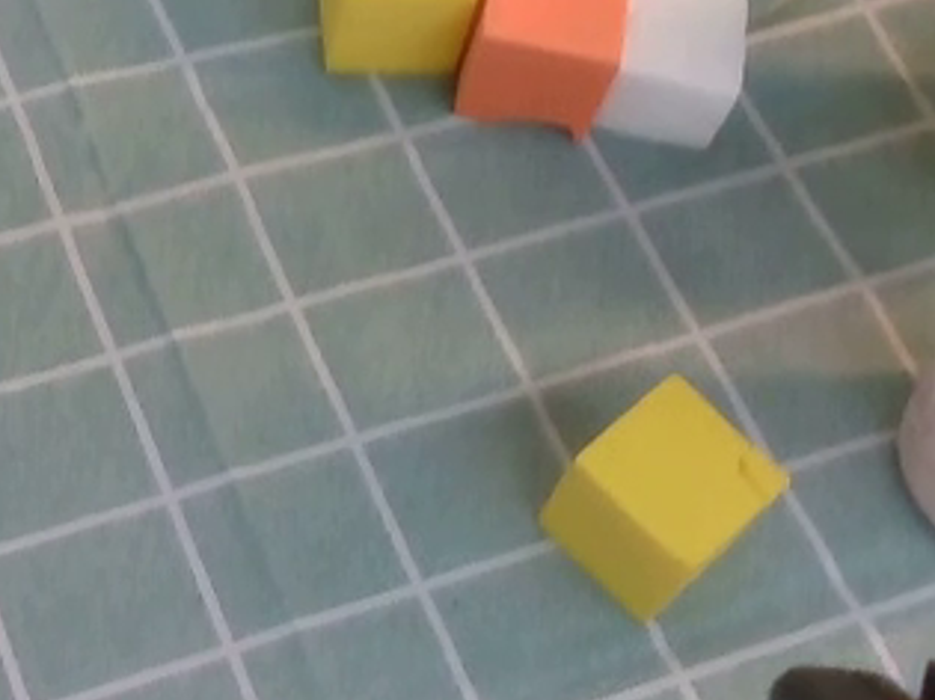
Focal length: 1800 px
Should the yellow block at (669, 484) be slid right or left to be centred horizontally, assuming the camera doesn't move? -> left
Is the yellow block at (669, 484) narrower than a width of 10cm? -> Yes.
